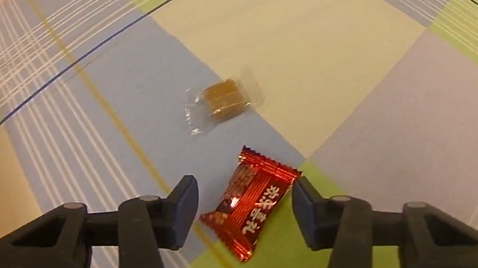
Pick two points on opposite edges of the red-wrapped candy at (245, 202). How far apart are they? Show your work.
Actual size ≈ 4.9 cm
Edge pixels: (222, 242), (271, 159)
Apparent size = √((271 - 222)² + (242 - 159)²) = 96 px
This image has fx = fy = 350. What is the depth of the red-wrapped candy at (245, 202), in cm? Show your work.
Depth = focal length × actual size / apparent size = 350 × 4.9 / 96 = 17.9 cm
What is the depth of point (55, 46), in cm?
25.9
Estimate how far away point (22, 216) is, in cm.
17.8
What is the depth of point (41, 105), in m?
0.226
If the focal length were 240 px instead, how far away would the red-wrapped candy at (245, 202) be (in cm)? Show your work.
Depth = focal length × actual size / apparent size = 240 × 4.9 / 96 = 12.2 cm
